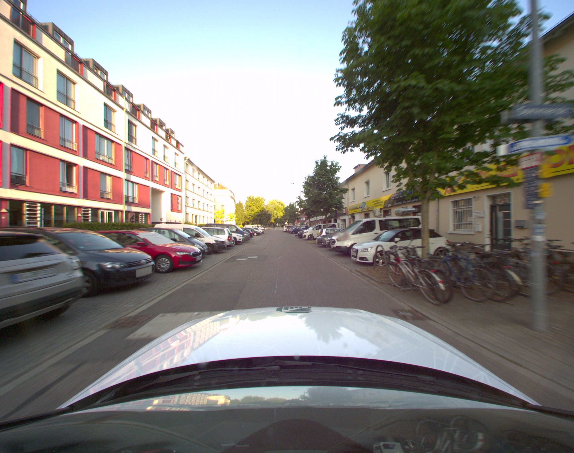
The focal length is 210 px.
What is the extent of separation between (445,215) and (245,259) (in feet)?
37.9

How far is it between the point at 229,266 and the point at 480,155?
30.9ft

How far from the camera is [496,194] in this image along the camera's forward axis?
9.41 metres

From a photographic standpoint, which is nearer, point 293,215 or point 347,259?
point 347,259

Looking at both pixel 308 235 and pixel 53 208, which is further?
pixel 308 235

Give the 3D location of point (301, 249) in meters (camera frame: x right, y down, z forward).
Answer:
(0.77, 1.78, 15.87)

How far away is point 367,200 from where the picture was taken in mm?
23174

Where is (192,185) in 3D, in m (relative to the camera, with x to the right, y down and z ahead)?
(-19.66, -7.84, 43.06)

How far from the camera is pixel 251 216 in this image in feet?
178

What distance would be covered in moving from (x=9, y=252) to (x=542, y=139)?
8.02 metres

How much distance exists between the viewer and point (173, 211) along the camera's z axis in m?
33.9

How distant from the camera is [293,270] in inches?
308

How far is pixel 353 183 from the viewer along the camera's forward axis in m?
27.4

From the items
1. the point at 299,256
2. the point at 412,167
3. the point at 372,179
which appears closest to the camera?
the point at 412,167

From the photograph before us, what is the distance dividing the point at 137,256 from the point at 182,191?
35.2m

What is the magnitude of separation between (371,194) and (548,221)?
597 inches

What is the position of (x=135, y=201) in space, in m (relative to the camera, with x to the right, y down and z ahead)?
(-18.32, -2.77, 25.31)

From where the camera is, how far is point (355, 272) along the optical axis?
766 cm

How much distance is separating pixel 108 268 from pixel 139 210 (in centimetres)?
2508

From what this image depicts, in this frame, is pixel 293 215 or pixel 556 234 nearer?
pixel 556 234

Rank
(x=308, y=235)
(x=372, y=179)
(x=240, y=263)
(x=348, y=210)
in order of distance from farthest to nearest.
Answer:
(x=348, y=210) > (x=308, y=235) > (x=372, y=179) > (x=240, y=263)

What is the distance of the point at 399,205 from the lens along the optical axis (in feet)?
55.8

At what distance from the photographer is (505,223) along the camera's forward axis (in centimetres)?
936
